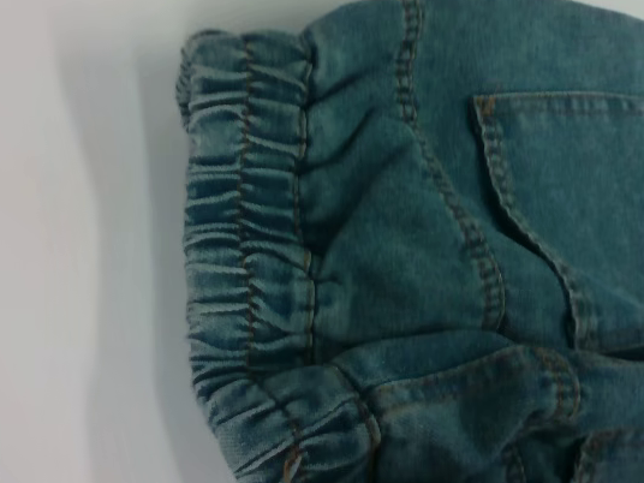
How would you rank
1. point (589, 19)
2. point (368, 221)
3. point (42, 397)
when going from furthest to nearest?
point (589, 19)
point (368, 221)
point (42, 397)

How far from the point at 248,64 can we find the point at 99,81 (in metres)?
0.048

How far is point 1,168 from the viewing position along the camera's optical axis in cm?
21.9

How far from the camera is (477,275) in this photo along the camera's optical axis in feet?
0.860

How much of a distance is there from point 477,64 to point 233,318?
0.496 feet

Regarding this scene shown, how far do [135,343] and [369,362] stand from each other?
0.241ft

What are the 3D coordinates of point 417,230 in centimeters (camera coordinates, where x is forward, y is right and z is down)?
(25.9, 3.4, -0.4)

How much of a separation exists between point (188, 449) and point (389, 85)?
0.147 meters

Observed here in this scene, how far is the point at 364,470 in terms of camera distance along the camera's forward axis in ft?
0.727

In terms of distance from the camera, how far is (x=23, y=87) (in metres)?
0.229

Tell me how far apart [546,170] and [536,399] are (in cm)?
10.8

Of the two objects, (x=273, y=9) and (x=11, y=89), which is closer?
(x=11, y=89)

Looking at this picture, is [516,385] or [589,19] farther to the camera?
[589,19]

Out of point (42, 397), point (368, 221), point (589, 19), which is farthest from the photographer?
point (589, 19)

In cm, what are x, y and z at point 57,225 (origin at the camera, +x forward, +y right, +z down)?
(22.1, -7.9, -0.5)

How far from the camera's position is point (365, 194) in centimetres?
25.6

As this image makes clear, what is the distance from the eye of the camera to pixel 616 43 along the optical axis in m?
0.339

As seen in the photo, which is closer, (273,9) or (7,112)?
(7,112)

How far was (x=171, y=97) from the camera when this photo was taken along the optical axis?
0.250m

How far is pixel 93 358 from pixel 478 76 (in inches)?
7.35

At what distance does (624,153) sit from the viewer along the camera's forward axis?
327mm

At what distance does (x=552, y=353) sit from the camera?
0.843 ft

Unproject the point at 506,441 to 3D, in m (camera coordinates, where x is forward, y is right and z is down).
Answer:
(0.243, 0.061, 0.067)
